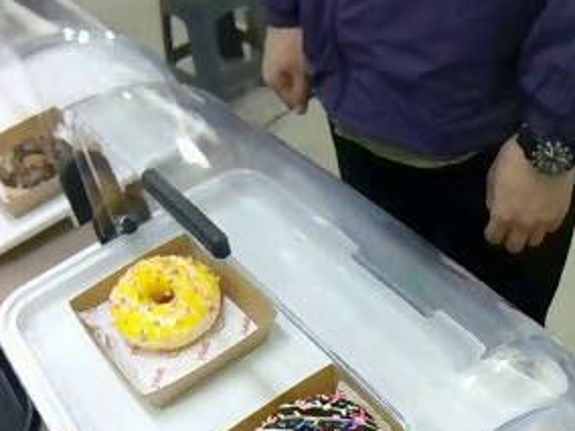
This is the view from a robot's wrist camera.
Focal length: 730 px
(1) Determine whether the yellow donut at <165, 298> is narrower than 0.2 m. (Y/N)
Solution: Y.
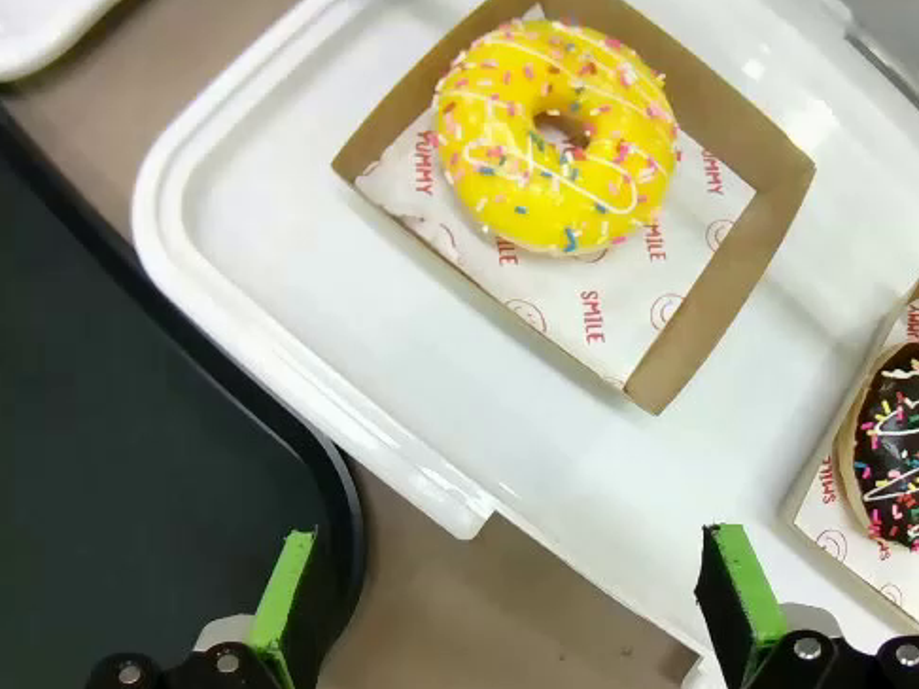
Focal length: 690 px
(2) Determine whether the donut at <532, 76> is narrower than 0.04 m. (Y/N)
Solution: N.
